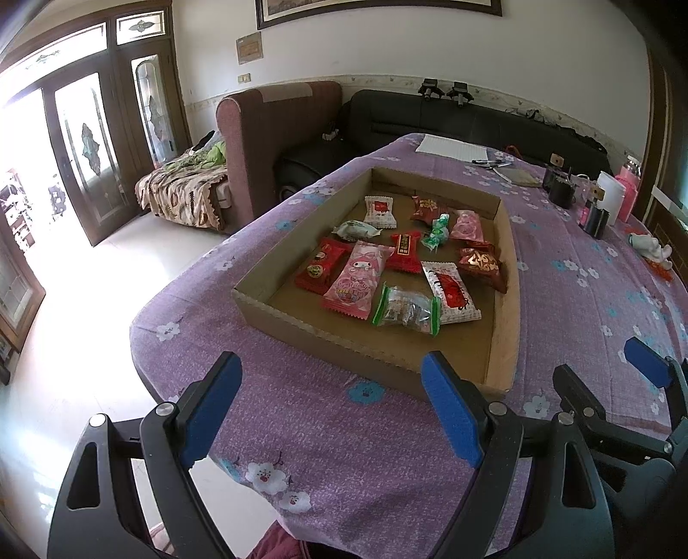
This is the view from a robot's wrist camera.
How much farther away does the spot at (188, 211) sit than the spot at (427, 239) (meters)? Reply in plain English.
Something like 1.40 m.
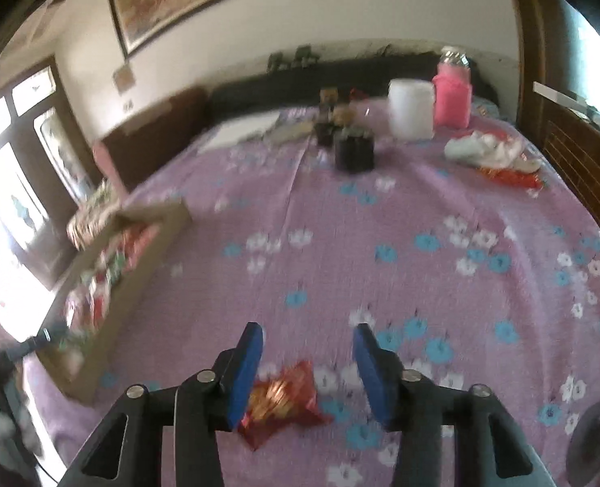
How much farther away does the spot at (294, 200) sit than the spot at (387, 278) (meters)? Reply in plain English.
Something like 0.11 m.
